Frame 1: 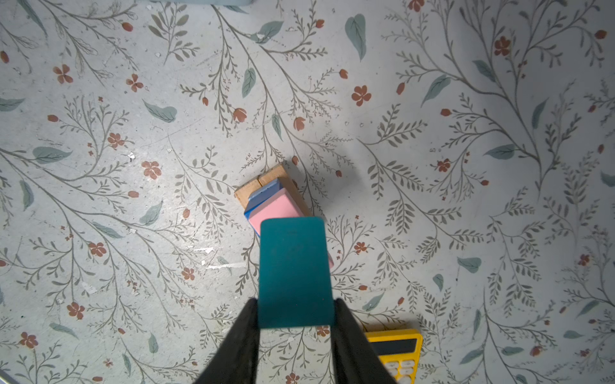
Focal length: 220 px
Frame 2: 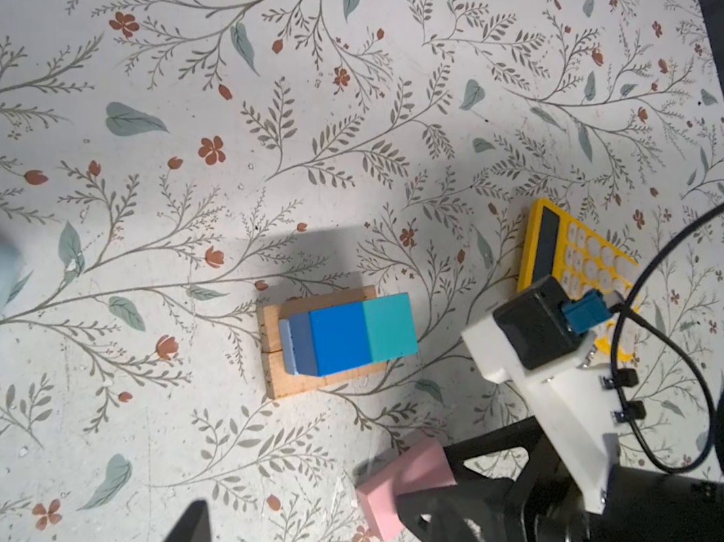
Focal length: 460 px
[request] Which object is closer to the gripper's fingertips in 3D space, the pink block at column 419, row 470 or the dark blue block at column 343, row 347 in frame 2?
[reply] the dark blue block
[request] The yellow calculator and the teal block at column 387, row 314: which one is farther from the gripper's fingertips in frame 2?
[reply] the yellow calculator
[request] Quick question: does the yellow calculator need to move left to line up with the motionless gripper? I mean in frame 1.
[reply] yes
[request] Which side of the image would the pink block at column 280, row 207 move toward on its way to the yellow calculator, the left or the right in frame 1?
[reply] right
